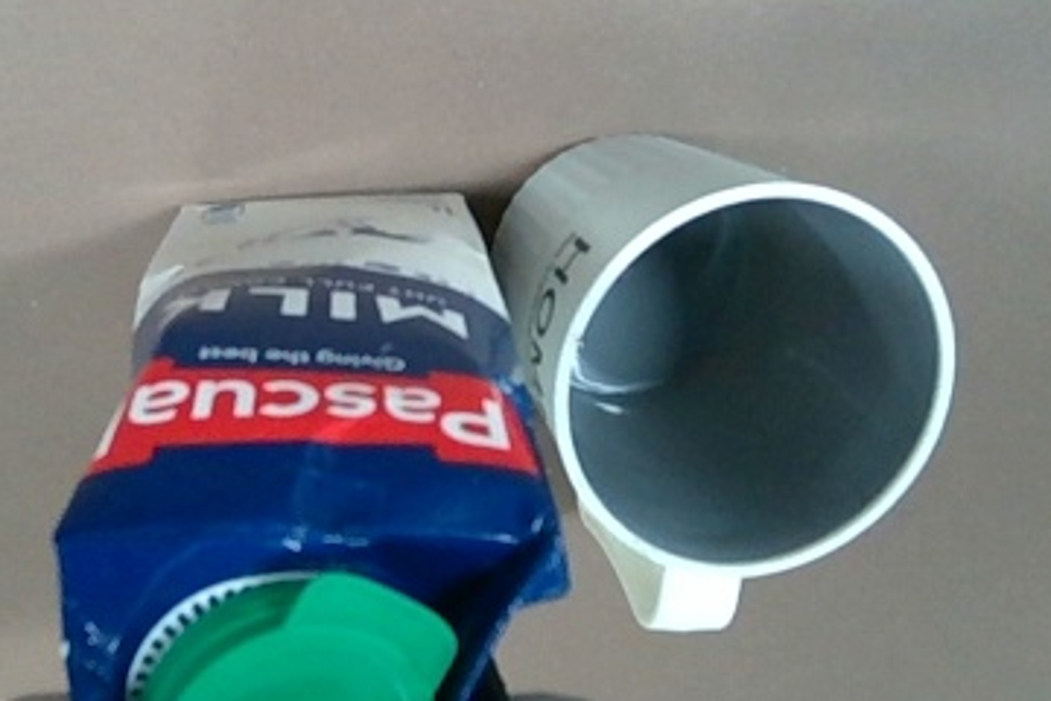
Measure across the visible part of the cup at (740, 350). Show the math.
Physical size ≈ 8.1 cm
Edge pixels: (549, 425), (936, 275)
Size in the image = √((936 − 549)² + (425 − 275)²) = 415 px
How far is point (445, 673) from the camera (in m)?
0.11
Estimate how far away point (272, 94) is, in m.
0.29
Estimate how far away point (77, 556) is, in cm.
11.1
